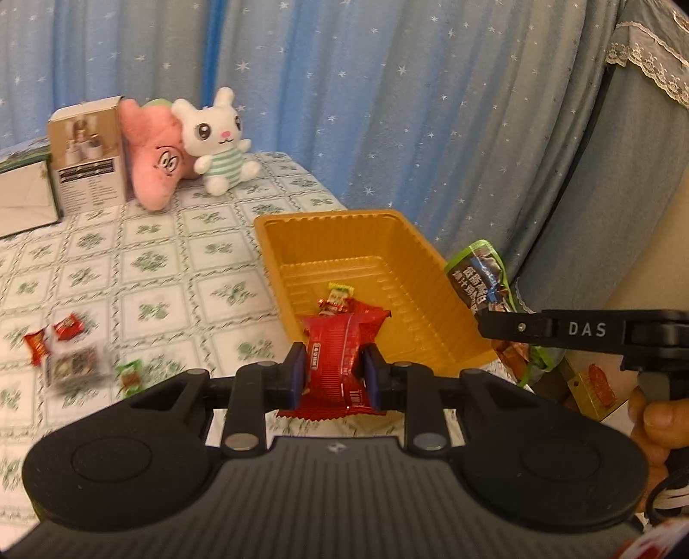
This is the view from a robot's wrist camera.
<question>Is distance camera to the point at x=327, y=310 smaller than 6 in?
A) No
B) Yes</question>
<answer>A) No</answer>
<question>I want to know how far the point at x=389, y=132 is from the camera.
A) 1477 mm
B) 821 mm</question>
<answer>B) 821 mm</answer>
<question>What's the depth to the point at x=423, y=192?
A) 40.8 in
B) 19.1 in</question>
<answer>A) 40.8 in</answer>
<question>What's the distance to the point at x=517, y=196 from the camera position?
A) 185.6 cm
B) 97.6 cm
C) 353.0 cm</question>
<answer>B) 97.6 cm</answer>
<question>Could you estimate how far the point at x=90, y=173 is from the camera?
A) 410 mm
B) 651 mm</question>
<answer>A) 410 mm</answer>
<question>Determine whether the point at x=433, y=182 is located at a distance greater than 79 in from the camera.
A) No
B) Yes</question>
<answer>A) No</answer>
